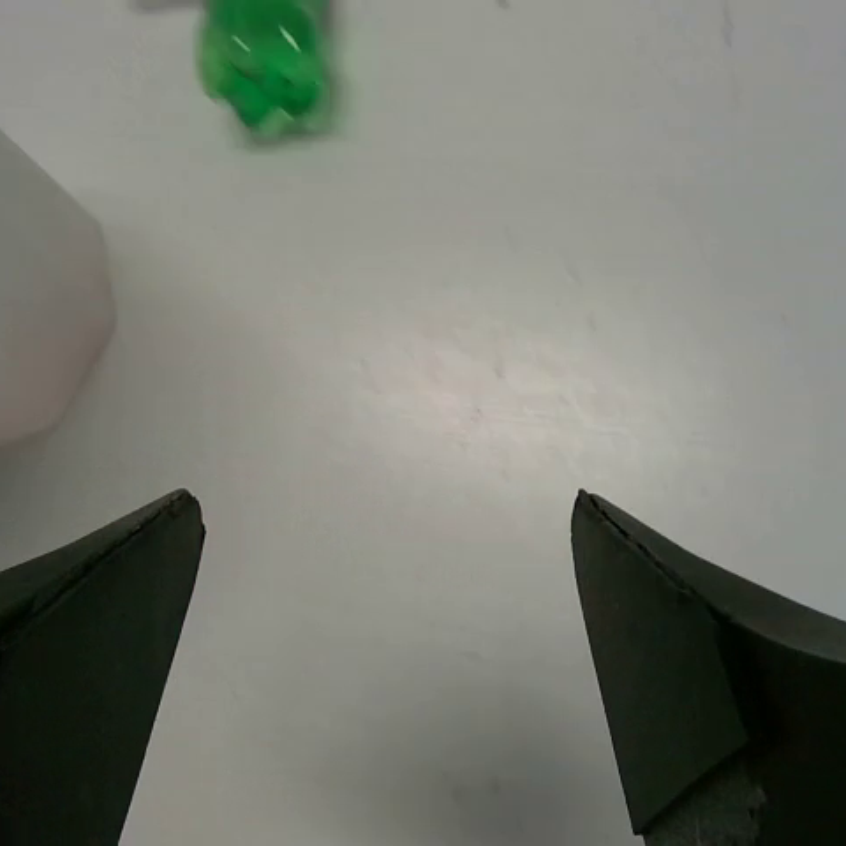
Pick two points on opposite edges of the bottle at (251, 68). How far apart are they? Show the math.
Real size: about 6.2 cm
Opposite edges: (198, 68), (328, 68)
Size in pixels = 328 - 198 = 130 px
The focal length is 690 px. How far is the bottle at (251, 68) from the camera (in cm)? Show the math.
Distance from the camera = focal length * real size / size in pixels = 690 * 6.2 / 130 = 32.9 cm
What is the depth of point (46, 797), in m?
0.088
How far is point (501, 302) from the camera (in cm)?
32.6
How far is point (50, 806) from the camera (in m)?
0.088
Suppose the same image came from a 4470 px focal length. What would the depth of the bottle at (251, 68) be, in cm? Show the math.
Distance from the camera = focal length * real size / size in pixels = 4470 * 6.2 / 130 = 213.2 cm
